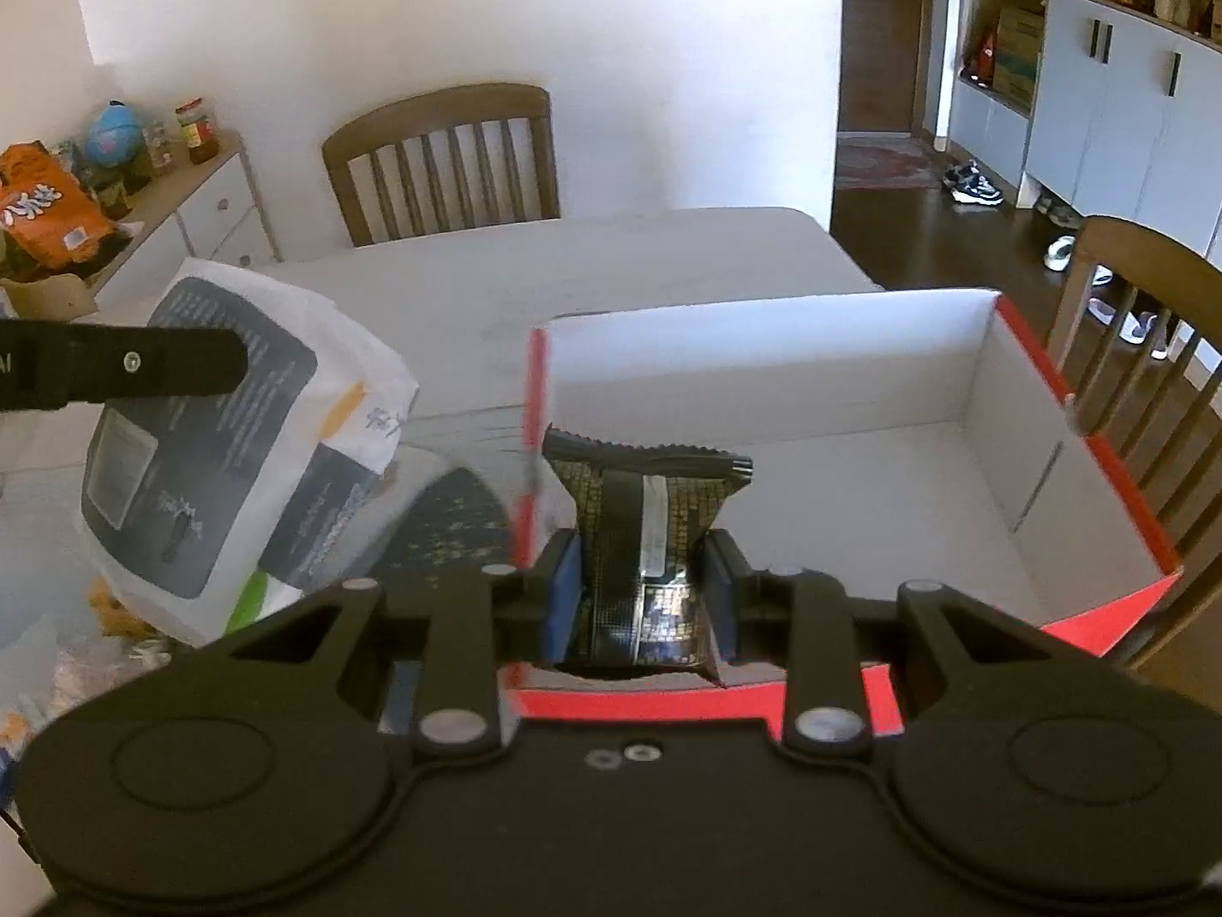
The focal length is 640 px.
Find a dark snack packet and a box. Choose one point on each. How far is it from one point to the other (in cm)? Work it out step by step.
Dark snack packet: pixel (646, 502), depth ≈ 12.7 cm
Box: pixel (903, 428), depth ≈ 40.8 cm
Difference across the image ≈ 17.6 cm
Depth difference = 40.8 − 12.7 = 28.1 cm
Straight-line distance = √(difference across the image² + depth difference²) = √(17.6² + 28.1²) = 33.2 cm
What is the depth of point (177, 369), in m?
0.137
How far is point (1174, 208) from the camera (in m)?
1.391
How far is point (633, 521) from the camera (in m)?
0.125
